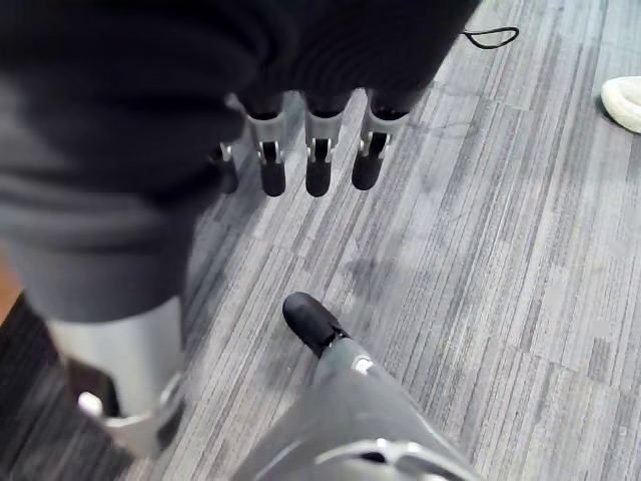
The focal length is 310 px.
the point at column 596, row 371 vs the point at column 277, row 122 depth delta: 359 millimetres
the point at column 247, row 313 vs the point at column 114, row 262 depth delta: 487 millimetres
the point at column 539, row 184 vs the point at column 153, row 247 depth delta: 538 millimetres
